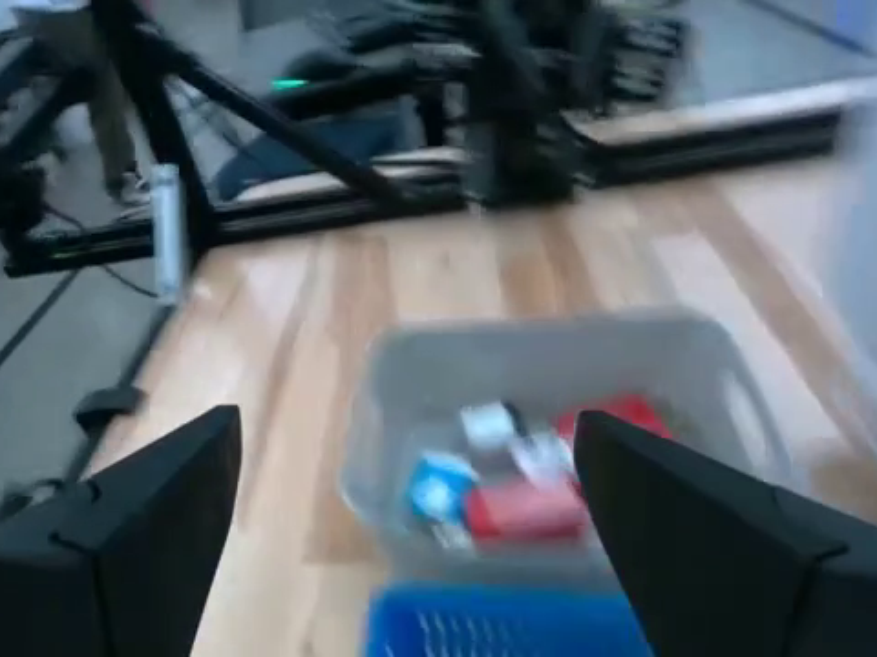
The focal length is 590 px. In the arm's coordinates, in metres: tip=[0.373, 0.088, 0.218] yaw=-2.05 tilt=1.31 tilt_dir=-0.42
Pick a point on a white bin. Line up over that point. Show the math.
White bin: pixel (547, 365)
Going straight down, the gripper lands: below the picture
Gap right in the picture ~ 0.073 m
Gap up in the picture ~ 0.205 m
Picture right, in the arm's axes = (cos(yaw), sin(yaw)) = (cos(-2.05), sin(-2.05)) = (-0.461, -0.887)
Picture up, in the arm's axes = (-sin(yaw), cos(yaw)) = (0.887, -0.461)
Move = gap right * picture right + gap up * picture up = 0.073 * (-0.461, -0.887) + 0.205 * (0.887, -0.461) = (0.148, -0.159) m
Goal = tip + move = (0.373, 0.088) + (0.148, -0.159) = (0.521, -0.071) m
Distance to move = sqrt(0.148**2 + (-0.159)**2) = 0.217 m
Lined up to begin with (within 0.02 m)? 0.217 >= 0.02, so no
